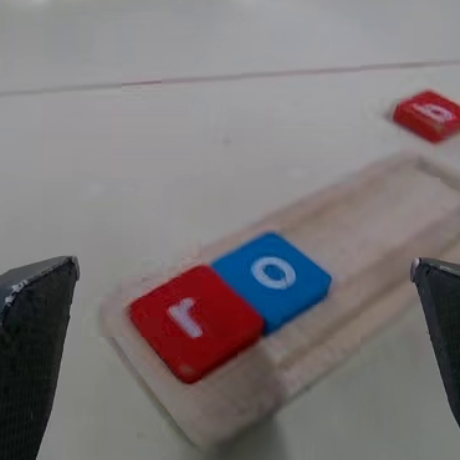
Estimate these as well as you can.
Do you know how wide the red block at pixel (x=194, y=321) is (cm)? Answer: 3
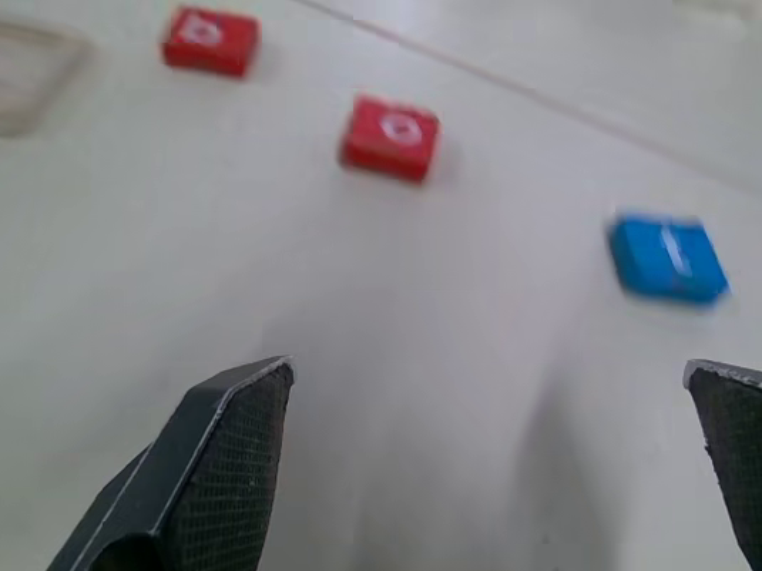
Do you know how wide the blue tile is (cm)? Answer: 3
